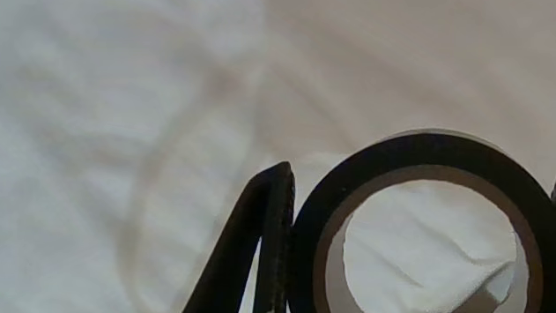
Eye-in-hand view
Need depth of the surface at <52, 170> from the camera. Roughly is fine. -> about 23cm
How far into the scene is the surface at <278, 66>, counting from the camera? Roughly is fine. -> about 19cm
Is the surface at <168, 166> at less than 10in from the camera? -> yes
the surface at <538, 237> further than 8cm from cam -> yes
